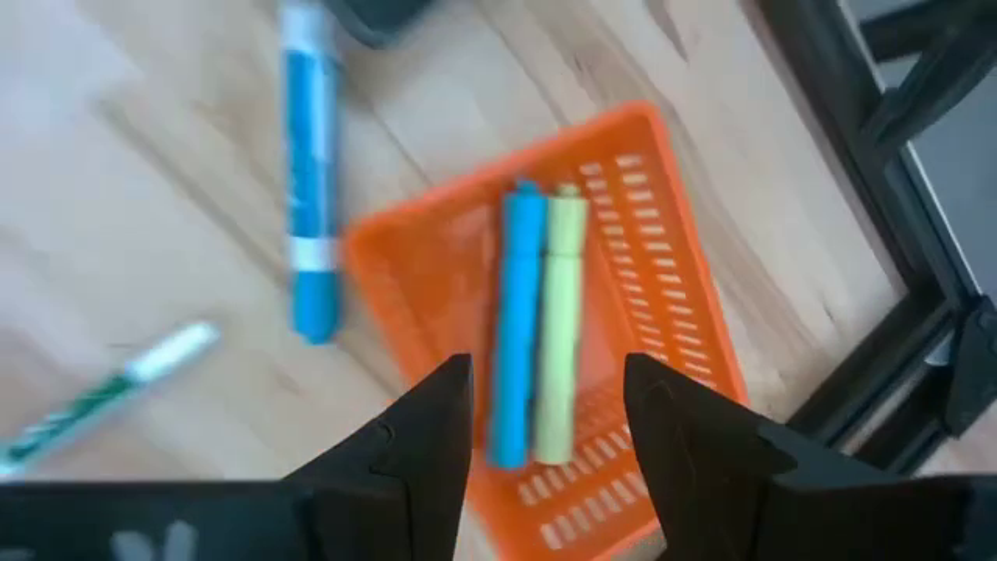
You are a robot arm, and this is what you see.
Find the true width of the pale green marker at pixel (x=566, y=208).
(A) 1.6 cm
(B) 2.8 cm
(A)
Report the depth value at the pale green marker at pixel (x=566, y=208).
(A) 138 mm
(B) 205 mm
(B)
